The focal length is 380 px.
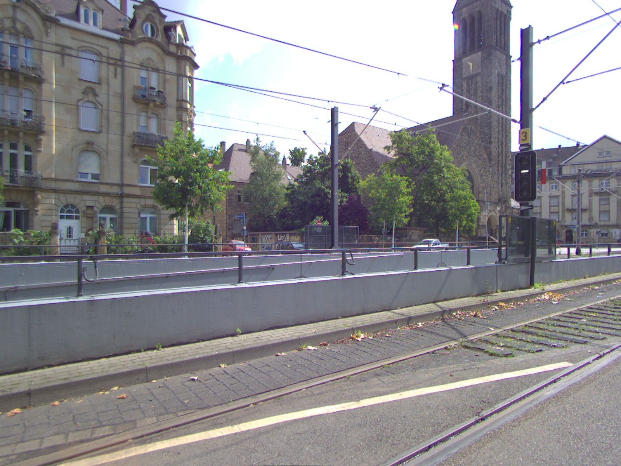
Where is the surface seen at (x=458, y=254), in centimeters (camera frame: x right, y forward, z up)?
(881, 2331, -126)

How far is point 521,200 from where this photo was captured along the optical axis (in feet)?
35.7

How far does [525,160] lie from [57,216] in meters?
28.5

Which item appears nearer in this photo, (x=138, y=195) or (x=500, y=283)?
(x=500, y=283)

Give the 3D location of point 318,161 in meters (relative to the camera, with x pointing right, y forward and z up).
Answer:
(0.92, 46.18, 8.29)

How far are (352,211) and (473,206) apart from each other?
54.9 feet

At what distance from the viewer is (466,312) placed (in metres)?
7.45

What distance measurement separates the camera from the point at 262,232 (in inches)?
1849

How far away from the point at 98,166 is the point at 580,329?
30.3m

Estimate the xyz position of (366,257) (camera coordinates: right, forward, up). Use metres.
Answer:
(2.64, 18.38, -1.12)

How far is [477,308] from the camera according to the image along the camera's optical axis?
799 cm

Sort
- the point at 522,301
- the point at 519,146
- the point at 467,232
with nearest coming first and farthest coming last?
the point at 522,301, the point at 519,146, the point at 467,232

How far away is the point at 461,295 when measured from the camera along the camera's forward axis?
341 inches

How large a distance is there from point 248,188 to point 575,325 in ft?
153

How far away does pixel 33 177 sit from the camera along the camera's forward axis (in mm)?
24987

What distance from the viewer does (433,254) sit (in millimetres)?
21754

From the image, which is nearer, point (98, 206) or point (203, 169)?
point (203, 169)

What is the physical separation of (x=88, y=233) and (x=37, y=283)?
1945cm

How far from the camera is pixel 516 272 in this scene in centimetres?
1041

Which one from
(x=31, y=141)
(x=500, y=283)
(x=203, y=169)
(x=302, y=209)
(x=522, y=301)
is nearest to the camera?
(x=522, y=301)

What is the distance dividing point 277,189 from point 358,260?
3384 cm

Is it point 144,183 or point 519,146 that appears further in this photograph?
point 144,183

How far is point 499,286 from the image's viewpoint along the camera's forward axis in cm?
986
